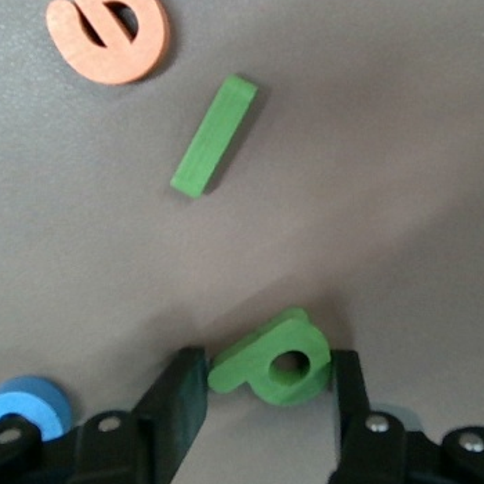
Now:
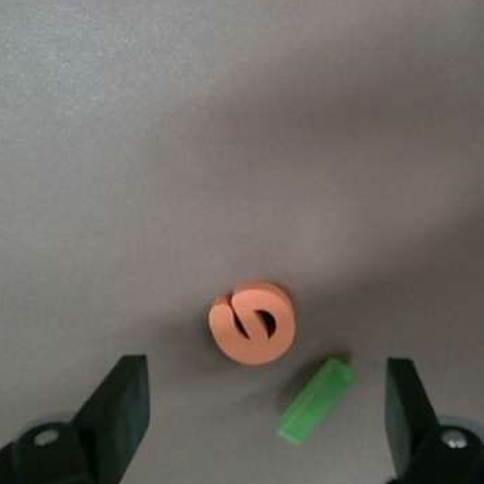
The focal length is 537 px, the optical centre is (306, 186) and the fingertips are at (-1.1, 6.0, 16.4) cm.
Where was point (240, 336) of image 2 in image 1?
[90, 42]
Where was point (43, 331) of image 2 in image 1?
out of view
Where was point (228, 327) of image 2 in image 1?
[73, 29]
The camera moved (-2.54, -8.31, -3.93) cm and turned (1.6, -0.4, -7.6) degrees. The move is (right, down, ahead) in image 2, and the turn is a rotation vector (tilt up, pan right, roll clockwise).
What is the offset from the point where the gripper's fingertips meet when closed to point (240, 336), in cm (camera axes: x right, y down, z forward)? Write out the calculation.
Match in image 1: (90, 42)
Lens distortion: small
With the camera's turn undone = (90, 42) rotated by (-1.6, 0.4, 7.6) degrees = (116, 32)
Shift in y = 32 - 336 = -304 px
Pixels from centre = 32 - 186 = -154 px
Depth = (focal length * move down - pixels from centre * move ahead) / shift = (537 * (-8.31) - (-154) * (-3.93)) / (-304) = (-4462.47 - 605.22) / (-304) = -5067.69 / (-304) = 16.7 cm
Right of the camera = (x - centre x) * depth / focal length = (240 - 306) * 16.7 / 537 = -2.1 cm
Down from the camera = (y - centre y) * depth / focal length = (336 - 186) * 16.7 / 537 = 4.7 cm
From the fingertips = (right, down, depth) - fingertips = (-2.1, 4.7, 16.7) - (-1.1, 6.0, 16.4) = (-1.0, -1.3, 0.3) cm
Between the fingers? maybe
